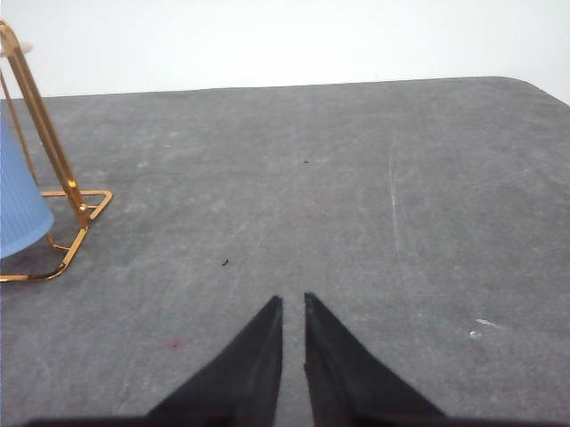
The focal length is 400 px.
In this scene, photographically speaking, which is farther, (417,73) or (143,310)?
(417,73)

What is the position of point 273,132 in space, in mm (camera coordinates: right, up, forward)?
(-24, 101, 511)

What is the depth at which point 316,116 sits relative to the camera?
21.65 inches

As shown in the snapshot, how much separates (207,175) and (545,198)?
1.059 feet

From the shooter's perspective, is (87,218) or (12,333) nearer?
(12,333)

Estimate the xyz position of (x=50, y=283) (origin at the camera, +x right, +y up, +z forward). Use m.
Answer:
(-0.177, -0.052, 0.296)

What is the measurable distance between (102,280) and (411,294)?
220 millimetres

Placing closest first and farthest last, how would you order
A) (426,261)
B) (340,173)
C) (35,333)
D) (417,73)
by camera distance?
(35,333), (426,261), (340,173), (417,73)

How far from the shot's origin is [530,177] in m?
0.395

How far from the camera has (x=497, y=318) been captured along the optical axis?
0.255m

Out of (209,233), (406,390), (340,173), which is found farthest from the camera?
(340,173)

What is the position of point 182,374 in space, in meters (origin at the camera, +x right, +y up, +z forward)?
(-0.063, -0.092, 0.229)

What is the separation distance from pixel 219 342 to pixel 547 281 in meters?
0.224

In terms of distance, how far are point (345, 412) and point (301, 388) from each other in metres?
0.163

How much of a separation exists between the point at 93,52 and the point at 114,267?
0.476m

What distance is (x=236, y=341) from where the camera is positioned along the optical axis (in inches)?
3.71

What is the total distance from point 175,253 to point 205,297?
5.8cm

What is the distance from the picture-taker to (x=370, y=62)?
0.647m

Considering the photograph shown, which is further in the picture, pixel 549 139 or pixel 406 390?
pixel 549 139

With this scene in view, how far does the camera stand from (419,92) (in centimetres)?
62.0

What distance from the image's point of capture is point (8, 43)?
26.2cm

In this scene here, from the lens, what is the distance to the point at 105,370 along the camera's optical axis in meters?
0.233

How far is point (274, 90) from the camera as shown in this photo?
656mm
